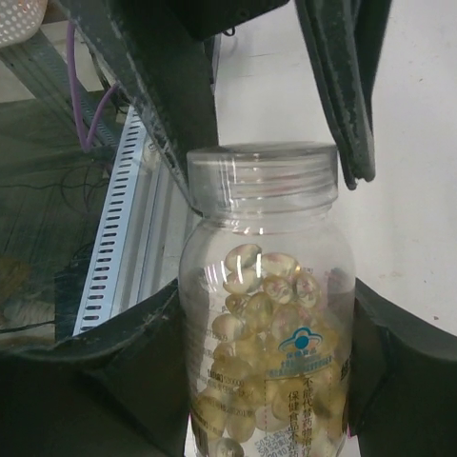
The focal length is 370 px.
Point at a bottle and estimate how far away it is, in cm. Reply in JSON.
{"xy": [266, 276], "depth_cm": 8.6}
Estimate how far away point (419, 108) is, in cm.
44.7
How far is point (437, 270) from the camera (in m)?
0.352
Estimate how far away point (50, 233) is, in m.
1.137
